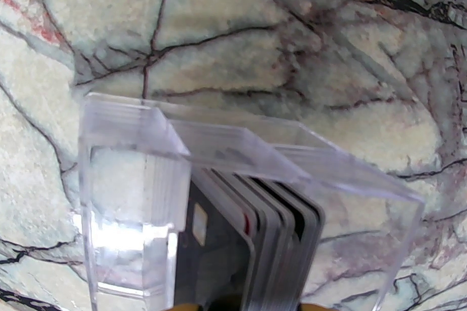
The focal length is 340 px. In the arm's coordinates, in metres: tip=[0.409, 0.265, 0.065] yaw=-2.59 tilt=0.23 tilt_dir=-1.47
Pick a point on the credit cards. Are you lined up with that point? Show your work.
Credit cards: pixel (269, 236)
Going straight down, the gripper lands at: (259, 292)
Gap right in the picture ≈ 0.001 m
Gap up in the picture ≈ 0.028 m
Picture right, in the arm's axes = (cos(yaw), sin(yaw)) = (cos(-2.59), sin(-2.59)) = (-0.852, -0.524)
Picture up, in the arm's axes = (-sin(yaw), cos(yaw)) = (0.524, -0.852)
Move = gap right × picture right + gap up × picture up = 0.001 × (-0.852, -0.524) + 0.028 × (0.524, -0.852) = (0.014, -0.024) m
Target = tip + move = (0.409, 0.265) + (0.014, -0.024) = (0.423, 0.241) m
Distance to move = √(0.014² + (-0.024)²) = 0.028 m
Lined up (within 0.02 m)? 0.028 ≥ 0.02, so no
